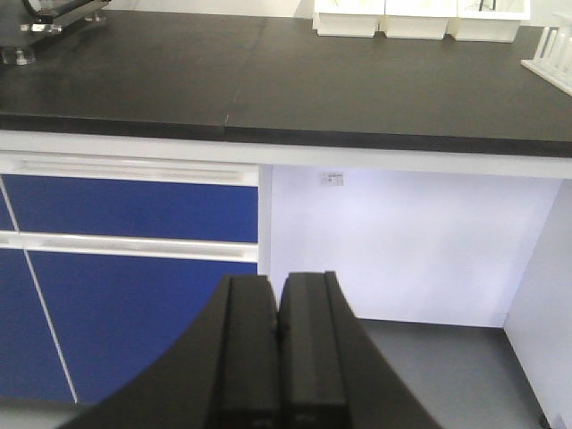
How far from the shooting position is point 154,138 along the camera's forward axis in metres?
0.61

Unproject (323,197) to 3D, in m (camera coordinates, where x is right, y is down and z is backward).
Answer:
(0.112, 0.005, -1.046)

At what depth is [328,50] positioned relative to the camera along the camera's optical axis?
92.3 centimetres

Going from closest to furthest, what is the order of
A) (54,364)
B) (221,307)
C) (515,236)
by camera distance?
1. (221,307)
2. (54,364)
3. (515,236)

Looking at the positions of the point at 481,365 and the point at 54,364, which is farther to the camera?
the point at 481,365

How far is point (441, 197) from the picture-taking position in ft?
3.36

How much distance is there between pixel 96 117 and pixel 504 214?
0.90 metres

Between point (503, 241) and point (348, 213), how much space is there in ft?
1.25

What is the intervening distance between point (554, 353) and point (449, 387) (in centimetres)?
24.5

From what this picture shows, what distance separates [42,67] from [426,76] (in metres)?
0.68

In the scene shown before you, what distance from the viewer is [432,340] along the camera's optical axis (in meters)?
1.17

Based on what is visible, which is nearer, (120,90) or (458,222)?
(120,90)

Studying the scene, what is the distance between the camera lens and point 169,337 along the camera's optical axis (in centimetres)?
83.8

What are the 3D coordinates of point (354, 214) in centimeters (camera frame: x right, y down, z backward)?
(18.8, 4.6, -106.6)

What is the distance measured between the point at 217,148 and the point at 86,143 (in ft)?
0.61

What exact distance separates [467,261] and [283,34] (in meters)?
0.71

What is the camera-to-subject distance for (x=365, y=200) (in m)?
1.04

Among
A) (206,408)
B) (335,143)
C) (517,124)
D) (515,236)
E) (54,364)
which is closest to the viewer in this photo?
(206,408)

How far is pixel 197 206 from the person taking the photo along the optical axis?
682 millimetres

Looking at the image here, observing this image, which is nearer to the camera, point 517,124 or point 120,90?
point 517,124

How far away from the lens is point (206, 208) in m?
0.68

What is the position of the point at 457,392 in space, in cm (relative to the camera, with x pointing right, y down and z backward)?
(42.5, 46.6, -105.0)

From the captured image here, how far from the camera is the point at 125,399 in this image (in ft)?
0.22
